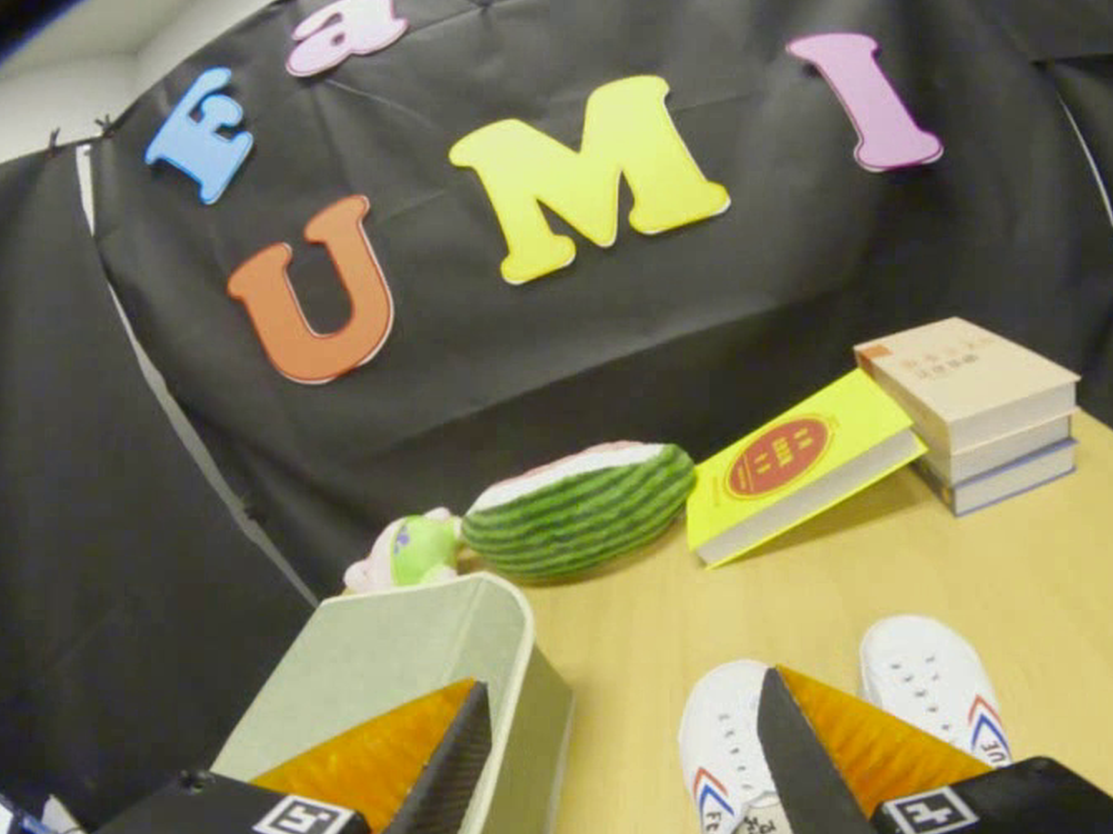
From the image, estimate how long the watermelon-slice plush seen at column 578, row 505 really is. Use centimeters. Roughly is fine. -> Approx. 29 centimeters.
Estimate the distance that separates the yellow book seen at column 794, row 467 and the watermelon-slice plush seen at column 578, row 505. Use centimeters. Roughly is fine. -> Approx. 24 centimeters.
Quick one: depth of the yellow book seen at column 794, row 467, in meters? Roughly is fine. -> Approx. 0.56 meters.
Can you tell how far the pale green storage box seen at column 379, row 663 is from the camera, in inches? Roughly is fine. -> Approx. 19 inches.
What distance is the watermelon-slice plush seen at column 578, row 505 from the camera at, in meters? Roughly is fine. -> Approx. 0.59 meters.
